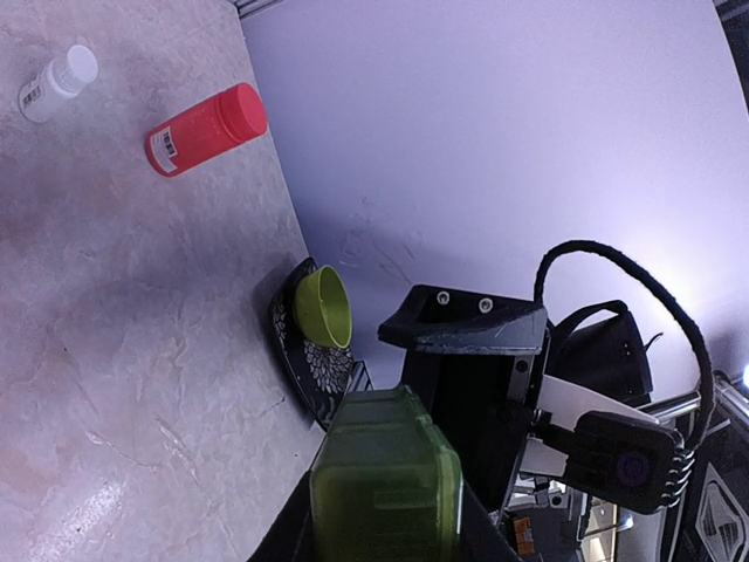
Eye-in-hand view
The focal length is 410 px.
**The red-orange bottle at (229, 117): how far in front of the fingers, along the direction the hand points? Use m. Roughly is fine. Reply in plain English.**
Moving straight along its axis, the tool tip reaches the level of the red-orange bottle at (229, 117) after 0.27 m.

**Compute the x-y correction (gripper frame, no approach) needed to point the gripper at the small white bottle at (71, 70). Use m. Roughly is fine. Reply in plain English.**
Aligning the claw with the small white bottle at (71, 70) in gripper coordinates takes 0.19 m to the left and 0.12 m up.

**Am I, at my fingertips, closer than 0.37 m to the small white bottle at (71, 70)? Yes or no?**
Yes.

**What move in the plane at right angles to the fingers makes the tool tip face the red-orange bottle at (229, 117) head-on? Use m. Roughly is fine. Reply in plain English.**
Aiming the tool tip at the red-orange bottle at (229, 117) without moving forward requires 0.12 m to the left and 0.07 m up.

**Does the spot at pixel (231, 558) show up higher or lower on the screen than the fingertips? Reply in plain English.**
In the photo, the spot at pixel (231, 558) appears lower than the fingertips.

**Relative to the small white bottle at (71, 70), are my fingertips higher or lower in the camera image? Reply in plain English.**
The fingertips are lower in the camera image.

